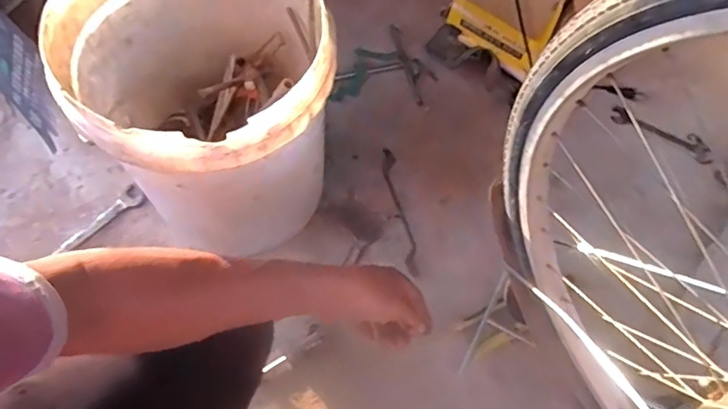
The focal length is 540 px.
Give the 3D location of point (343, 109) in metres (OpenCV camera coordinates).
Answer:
(-0.038, -0.173, 0.987)

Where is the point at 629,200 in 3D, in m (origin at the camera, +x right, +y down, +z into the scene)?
(0.455, -0.007, 0.923)

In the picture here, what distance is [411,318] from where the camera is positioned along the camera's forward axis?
0.589 m

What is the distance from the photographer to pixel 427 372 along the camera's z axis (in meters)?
0.774

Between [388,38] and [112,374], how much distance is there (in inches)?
32.27

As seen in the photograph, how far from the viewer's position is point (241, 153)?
0.548 metres

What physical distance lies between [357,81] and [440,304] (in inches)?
18.01

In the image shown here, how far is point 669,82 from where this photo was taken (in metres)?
1.009

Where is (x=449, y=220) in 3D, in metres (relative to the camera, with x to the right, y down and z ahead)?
(0.137, 0.025, 0.862)

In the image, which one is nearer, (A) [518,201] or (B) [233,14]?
(A) [518,201]

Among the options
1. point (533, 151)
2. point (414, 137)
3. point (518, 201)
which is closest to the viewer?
point (533, 151)

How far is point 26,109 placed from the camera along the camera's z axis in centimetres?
86.0

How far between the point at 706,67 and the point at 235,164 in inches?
35.85

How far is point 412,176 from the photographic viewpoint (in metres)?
0.918

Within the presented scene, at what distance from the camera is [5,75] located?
0.837m

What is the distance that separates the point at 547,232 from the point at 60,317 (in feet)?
1.403

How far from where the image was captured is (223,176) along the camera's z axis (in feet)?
2.130

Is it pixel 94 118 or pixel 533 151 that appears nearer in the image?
pixel 533 151

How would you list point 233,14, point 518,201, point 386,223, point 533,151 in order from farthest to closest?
point 386,223 → point 233,14 → point 518,201 → point 533,151

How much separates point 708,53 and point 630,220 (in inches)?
14.17

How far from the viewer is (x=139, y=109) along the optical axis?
2.605ft

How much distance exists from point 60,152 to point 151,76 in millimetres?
286

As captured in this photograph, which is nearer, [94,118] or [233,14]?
[94,118]
